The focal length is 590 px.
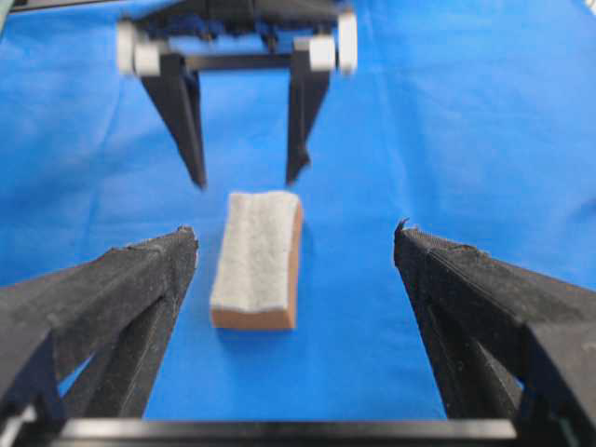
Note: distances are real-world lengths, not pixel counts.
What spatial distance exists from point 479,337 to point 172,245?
75mm

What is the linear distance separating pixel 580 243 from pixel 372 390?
19.1cm

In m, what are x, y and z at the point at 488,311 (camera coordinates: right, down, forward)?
(0.035, 0.016, 0.102)

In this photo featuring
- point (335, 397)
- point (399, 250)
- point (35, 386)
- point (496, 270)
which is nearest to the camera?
point (35, 386)

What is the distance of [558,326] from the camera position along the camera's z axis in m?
0.090

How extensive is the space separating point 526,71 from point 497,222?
19.2 centimetres

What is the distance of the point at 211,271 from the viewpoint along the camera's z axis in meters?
0.454

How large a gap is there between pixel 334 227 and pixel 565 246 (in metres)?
0.170

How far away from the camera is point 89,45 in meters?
0.665

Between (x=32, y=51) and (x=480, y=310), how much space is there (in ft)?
2.237

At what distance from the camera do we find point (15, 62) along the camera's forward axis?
0.658 m

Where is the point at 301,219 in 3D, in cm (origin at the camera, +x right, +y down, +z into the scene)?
(1.1, 0.0, 46.1)

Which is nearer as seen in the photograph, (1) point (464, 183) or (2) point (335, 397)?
(2) point (335, 397)

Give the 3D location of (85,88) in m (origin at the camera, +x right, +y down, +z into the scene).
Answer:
(-0.210, -0.137, 0.615)

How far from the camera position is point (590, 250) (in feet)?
1.398

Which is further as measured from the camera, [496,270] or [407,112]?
[407,112]

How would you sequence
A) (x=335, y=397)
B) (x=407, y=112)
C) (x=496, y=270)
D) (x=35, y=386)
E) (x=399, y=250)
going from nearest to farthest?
(x=35, y=386) < (x=496, y=270) < (x=399, y=250) < (x=335, y=397) < (x=407, y=112)

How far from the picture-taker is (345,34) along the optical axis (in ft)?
0.977

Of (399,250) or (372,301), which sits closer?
(399,250)

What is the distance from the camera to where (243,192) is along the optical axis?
1.641ft

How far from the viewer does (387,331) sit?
40.5 cm

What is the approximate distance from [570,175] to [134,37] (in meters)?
0.353

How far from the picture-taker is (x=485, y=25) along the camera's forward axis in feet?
2.010
